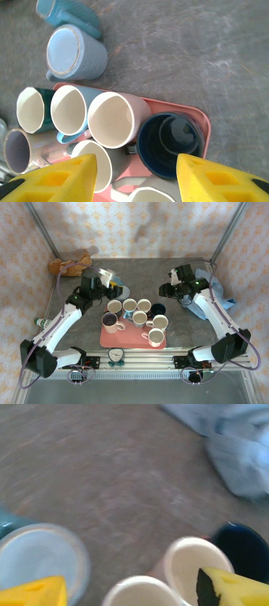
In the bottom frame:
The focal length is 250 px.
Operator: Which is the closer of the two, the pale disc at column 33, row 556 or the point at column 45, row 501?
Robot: Going with the pale disc at column 33, row 556.
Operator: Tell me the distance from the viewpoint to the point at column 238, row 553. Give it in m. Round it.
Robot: 0.38 m or so.
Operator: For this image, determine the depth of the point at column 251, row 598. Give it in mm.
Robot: The depth is 72 mm.
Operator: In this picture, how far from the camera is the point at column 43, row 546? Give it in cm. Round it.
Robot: About 27 cm from the camera.
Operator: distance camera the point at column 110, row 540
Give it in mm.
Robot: It's 384 mm away.
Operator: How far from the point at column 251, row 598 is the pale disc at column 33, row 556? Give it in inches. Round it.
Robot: Somewhere around 9 in.
